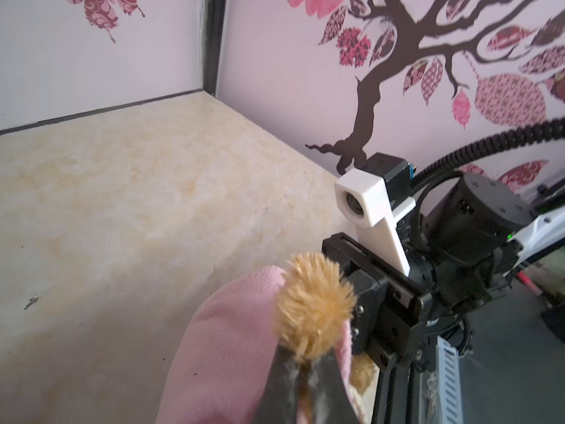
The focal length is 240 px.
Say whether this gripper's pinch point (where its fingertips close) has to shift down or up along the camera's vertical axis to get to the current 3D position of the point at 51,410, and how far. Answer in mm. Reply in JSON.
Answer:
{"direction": "down", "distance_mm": 126}

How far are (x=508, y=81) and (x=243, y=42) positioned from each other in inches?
26.16

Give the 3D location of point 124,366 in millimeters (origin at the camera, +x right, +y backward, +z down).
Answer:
(-171, -280, 157)

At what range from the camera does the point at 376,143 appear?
2.077 feet

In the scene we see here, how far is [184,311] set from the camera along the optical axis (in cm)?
33.1

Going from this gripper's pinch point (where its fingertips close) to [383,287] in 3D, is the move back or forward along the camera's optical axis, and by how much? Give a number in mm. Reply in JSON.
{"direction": "forward", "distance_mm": 79}

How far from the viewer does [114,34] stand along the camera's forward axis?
0.533 meters

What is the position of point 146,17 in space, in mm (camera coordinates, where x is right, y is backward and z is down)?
(-320, -569, -430)

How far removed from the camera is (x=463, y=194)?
7.25 inches

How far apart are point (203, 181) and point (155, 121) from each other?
0.214 m

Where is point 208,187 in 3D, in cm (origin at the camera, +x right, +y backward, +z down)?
(-14.6, -49.0, -4.7)

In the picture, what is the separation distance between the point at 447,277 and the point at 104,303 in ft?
1.297

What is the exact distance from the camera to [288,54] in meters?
0.639

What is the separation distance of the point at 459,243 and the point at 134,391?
1.147 feet

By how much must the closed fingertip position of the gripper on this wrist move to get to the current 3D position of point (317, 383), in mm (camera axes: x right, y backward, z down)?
(3, 28, -2)

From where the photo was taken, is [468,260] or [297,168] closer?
[468,260]

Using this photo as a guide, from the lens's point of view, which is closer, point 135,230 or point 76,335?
point 76,335

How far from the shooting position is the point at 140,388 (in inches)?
10.69

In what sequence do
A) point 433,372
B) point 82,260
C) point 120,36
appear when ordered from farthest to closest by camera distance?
point 120,36 > point 433,372 > point 82,260

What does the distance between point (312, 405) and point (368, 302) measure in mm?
126

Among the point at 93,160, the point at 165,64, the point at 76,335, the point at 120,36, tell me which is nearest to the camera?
the point at 76,335

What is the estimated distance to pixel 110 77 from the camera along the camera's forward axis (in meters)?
0.562

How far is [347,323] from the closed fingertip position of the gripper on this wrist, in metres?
0.023

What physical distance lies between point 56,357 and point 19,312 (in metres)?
0.067

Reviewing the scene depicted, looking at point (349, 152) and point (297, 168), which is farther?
point (349, 152)

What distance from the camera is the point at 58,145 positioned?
0.449 metres

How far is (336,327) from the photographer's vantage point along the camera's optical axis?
7.9cm
